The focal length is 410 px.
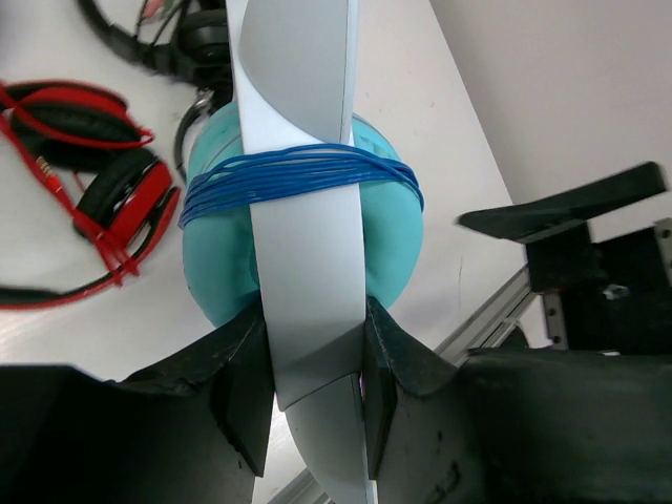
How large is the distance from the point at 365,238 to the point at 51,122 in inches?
10.59

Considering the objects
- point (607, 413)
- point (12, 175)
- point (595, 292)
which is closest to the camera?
point (607, 413)

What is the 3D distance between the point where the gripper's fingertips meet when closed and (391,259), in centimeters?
3.1

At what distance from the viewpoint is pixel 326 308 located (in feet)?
0.39

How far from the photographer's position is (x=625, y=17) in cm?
59.9

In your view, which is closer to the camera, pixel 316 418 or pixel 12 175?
pixel 316 418

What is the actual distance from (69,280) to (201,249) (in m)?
0.28

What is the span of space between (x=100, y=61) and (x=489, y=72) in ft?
2.15

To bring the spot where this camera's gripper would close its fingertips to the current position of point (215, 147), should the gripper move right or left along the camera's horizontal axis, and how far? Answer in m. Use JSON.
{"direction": "left", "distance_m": 0.029}

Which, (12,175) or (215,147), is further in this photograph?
(12,175)

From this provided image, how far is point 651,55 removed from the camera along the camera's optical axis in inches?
23.38

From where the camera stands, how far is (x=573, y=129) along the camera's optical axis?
2.300ft

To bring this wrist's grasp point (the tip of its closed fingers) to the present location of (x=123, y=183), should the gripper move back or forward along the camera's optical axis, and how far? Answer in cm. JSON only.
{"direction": "forward", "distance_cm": 14.8}

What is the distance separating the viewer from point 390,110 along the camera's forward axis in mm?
622

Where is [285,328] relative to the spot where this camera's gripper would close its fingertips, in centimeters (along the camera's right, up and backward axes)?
(-0.9, -0.4, 3.0)

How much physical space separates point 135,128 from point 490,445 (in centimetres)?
35.7

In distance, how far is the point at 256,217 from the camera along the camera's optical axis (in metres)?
0.11

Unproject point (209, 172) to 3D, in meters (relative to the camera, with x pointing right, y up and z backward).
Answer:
(-0.033, 0.022, -0.109)

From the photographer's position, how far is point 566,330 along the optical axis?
0.937 ft

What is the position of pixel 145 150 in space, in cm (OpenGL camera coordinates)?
(-15.0, 8.3, -32.2)

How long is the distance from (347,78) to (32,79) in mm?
378

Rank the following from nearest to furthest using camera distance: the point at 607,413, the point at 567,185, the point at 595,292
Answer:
the point at 607,413
the point at 595,292
the point at 567,185

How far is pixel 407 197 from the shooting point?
12.8 cm

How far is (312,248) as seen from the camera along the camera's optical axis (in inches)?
4.42

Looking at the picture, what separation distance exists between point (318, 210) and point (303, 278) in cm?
2.0

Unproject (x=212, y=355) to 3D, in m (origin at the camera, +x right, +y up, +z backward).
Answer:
(-0.026, -0.021, -0.087)

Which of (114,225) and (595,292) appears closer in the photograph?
(595,292)
